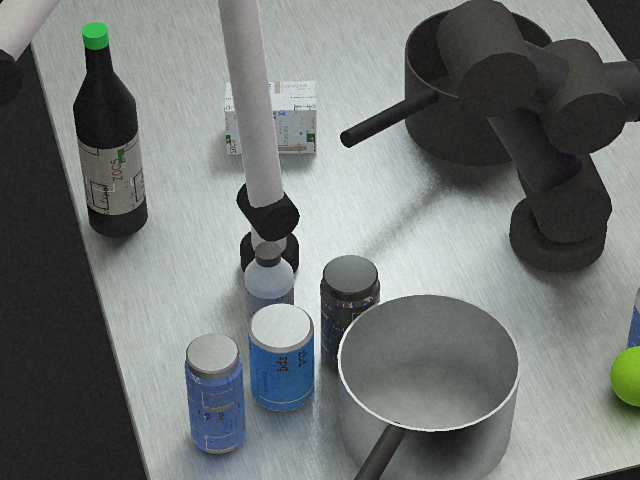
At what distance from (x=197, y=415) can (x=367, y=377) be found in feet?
0.738

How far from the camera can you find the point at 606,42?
2385mm

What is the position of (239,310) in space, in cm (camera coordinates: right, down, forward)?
(-9.8, 8.6, 201.8)

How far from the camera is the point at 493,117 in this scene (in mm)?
1897

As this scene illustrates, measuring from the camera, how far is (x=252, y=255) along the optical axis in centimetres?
203.5

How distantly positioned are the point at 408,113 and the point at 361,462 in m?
0.489

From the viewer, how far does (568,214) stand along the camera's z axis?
1.997 meters

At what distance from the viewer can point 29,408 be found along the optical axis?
2979 mm

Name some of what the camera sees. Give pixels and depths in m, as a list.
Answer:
- jar (215, 393): 1.782 m

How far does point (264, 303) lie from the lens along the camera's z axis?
1932 millimetres

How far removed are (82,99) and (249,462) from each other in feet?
1.572

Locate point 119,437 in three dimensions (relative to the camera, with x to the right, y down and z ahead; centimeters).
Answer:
(-35.4, 34.9, 293.1)

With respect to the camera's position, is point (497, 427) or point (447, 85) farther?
point (447, 85)

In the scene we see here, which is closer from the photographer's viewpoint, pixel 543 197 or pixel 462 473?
pixel 462 473

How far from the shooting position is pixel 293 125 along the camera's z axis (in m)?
2.184

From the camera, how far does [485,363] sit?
1908 millimetres

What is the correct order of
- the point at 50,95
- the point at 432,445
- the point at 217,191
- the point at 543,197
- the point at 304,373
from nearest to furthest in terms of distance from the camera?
the point at 432,445
the point at 304,373
the point at 543,197
the point at 217,191
the point at 50,95

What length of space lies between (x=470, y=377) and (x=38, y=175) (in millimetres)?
1690
